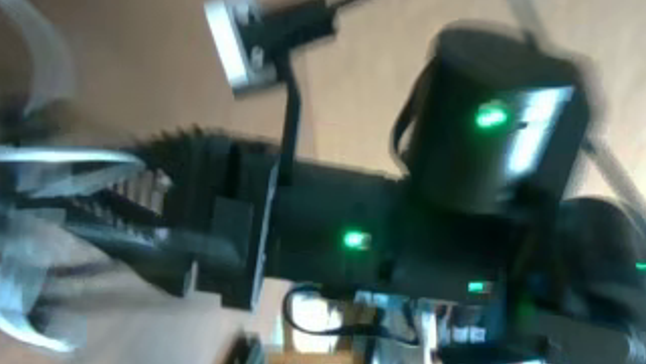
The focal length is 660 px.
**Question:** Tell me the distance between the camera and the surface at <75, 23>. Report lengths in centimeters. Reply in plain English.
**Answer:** It's 41.2 centimetres away.

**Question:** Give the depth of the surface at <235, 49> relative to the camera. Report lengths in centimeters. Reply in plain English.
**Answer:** It's roughly 28.4 centimetres from the lens.

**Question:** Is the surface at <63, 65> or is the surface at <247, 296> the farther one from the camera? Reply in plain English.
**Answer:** The surface at <63, 65> is farther.

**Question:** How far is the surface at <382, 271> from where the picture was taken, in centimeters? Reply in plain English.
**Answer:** 28.1 centimetres or so.

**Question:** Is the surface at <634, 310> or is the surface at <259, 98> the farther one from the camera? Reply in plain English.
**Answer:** Looks like the surface at <259, 98>.

